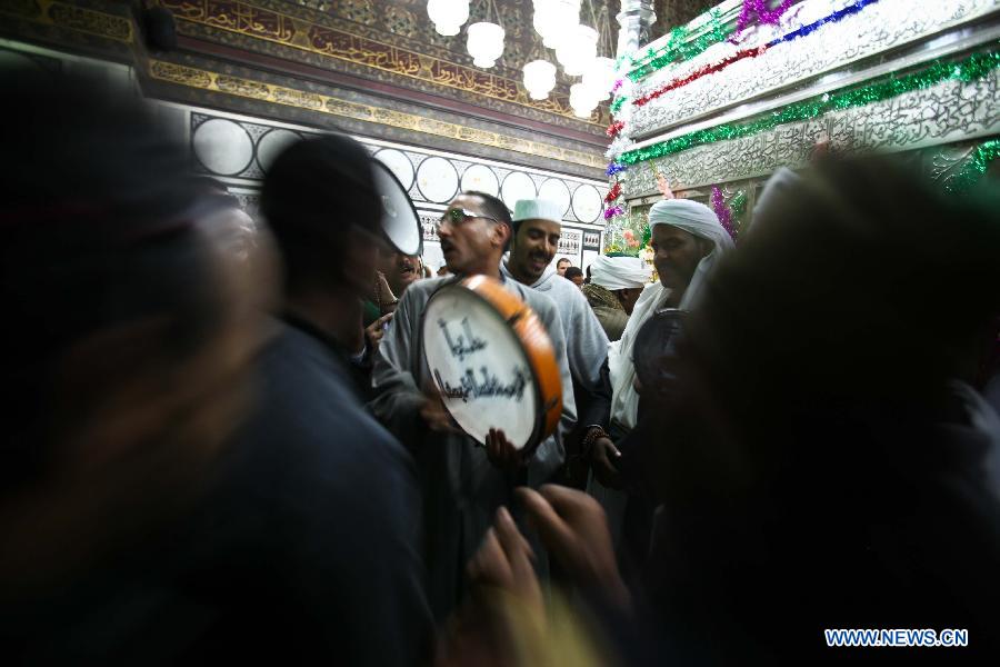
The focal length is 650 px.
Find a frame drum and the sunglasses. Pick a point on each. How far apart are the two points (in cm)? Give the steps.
Frame drum: pixel (491, 362), depth: about 138.0 cm
Sunglasses: pixel (461, 217), depth: about 186.1 cm
Offset in the image plane: about 40.7 cm
Depth offset = 186.1 - 138.0 = 48.1 cm
Total distance = sqrt(offset in the image plane^2 + depth offset^2) = sqrt(40.7^2 + 48.1^2) = 63.0 cm
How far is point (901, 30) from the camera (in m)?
1.966
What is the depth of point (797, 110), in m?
2.254
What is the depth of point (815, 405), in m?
0.809
